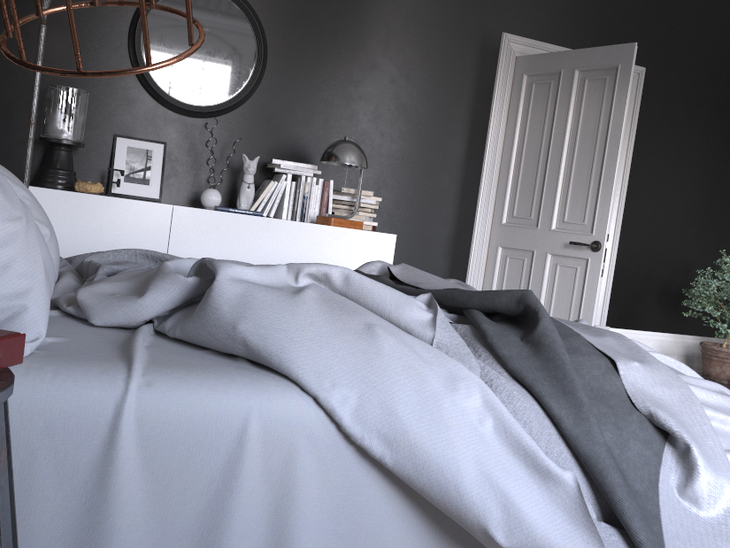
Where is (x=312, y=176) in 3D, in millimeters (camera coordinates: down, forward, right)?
(-655, 5264, -351)

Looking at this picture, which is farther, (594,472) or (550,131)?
(550,131)

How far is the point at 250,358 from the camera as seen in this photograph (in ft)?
5.87

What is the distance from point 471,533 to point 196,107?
4.13m

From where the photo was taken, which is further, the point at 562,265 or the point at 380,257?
the point at 562,265

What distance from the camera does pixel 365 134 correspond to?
5745 mm

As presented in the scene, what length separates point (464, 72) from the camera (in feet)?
19.6

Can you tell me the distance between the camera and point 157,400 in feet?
5.15

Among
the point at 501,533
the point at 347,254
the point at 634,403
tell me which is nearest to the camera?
the point at 501,533

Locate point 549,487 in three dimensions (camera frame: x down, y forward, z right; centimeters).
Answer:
(46, 171, 40)

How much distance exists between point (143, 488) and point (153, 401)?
0.57ft

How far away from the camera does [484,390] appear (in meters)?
1.81

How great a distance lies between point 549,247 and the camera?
18.8ft

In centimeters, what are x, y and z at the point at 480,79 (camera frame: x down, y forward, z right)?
(-150, 604, 89)

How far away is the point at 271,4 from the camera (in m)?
5.39

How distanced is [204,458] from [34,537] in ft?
1.14

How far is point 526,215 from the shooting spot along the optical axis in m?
5.96

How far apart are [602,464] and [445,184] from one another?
4.42 metres

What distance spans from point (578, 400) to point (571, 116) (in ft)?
13.8

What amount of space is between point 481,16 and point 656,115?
1.84 metres

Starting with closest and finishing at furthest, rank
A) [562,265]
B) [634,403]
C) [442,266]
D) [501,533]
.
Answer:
[501,533], [634,403], [562,265], [442,266]

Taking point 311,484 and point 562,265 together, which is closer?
point 311,484

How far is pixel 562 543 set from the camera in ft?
5.45
